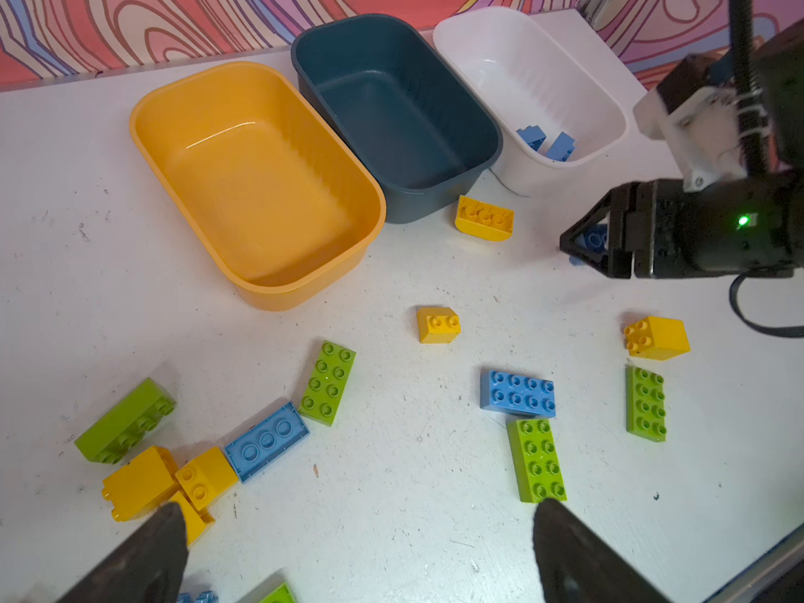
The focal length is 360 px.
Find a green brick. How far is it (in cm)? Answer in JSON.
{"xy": [533, 452], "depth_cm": 31.6}
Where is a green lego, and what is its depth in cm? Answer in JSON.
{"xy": [115, 434], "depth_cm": 27.1}
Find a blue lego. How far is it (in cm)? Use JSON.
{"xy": [281, 429], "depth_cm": 31.0}
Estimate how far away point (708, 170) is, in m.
0.26
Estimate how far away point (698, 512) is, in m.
0.34
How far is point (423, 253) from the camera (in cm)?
40.2
